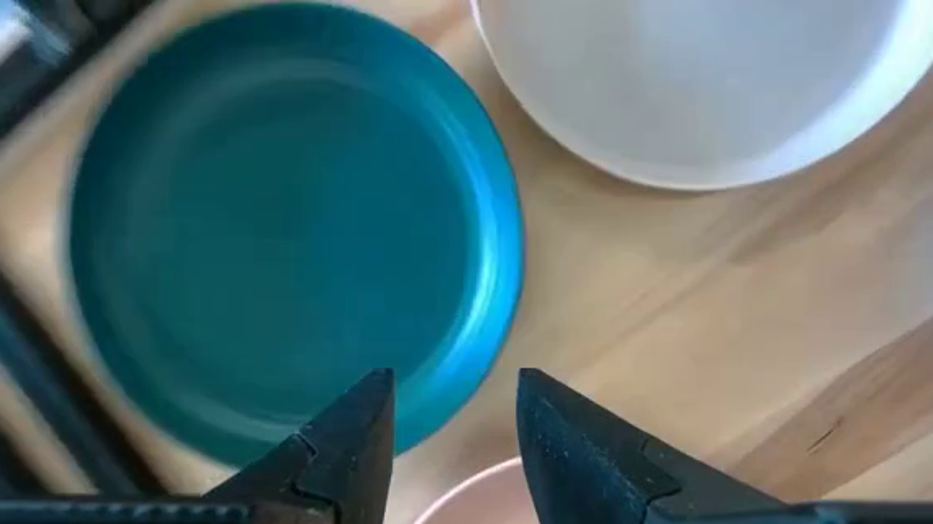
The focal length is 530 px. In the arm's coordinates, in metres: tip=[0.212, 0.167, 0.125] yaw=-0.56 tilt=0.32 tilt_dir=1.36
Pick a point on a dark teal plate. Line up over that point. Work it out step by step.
Dark teal plate: pixel (296, 247)
Going straight down, the gripper lands at: (471, 328)
Offset right in the picture ~ -0.080 m
Offset up in the picture ~ 0.036 m
Picture right, in the arm's axes = (cos(yaw), sin(yaw)) = (cos(-0.56), sin(-0.56)) = (0.847, -0.531)
Picture up, in the arm's axes = (-sin(yaw), cos(yaw)) = (0.531, 0.847)
Move = offset right * picture right + offset up * picture up = -0.080 * (0.847, -0.531) + 0.036 * (0.531, 0.847) = (-0.049, 0.073) m
Goal = tip + move = (0.212, 0.167) + (-0.049, 0.073) = (0.163, 0.240) m
Distance to move = sqrt((-0.049)**2 + 0.073**2) = 0.088 m
Lined up already (within 0.02 m)? 0.088 >= 0.02, so no
